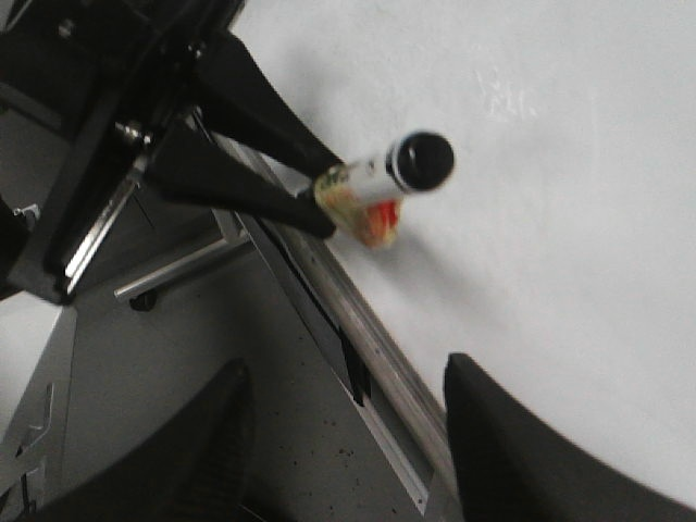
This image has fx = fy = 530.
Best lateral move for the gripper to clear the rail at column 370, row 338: left.
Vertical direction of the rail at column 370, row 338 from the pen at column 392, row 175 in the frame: down
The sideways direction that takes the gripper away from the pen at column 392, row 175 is left.
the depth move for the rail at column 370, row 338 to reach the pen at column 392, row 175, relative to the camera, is closer
